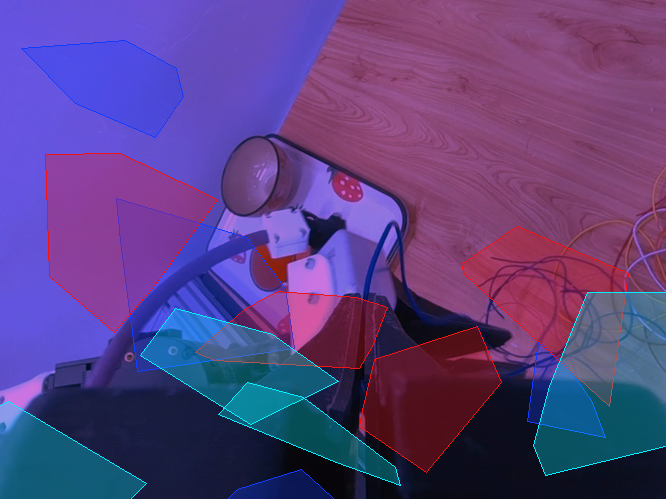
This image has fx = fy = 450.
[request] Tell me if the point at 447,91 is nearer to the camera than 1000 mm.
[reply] yes
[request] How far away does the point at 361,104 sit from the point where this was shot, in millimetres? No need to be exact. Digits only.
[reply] 685
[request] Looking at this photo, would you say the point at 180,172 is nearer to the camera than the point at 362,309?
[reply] no
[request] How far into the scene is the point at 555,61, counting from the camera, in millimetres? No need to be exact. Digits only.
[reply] 513
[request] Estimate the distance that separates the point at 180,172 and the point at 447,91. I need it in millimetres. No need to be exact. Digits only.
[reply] 460
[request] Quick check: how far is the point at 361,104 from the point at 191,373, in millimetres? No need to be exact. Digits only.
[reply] 563
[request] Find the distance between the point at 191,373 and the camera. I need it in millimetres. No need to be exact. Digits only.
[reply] 207
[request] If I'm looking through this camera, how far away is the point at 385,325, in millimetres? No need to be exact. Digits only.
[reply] 108
